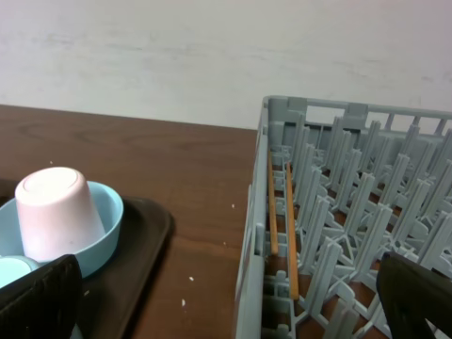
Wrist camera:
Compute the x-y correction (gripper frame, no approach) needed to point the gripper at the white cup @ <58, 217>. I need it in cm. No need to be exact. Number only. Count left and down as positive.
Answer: (14, 7)
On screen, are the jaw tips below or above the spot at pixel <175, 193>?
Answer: Below
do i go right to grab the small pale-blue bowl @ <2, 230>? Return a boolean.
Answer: False
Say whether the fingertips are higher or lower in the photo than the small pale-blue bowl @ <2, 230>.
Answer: Lower
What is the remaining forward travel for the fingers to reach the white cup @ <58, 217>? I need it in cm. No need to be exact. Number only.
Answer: 14
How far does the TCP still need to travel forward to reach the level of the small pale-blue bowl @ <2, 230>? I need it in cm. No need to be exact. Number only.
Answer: 16
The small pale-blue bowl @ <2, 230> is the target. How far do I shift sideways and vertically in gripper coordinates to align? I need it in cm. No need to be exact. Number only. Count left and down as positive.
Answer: (20, 10)
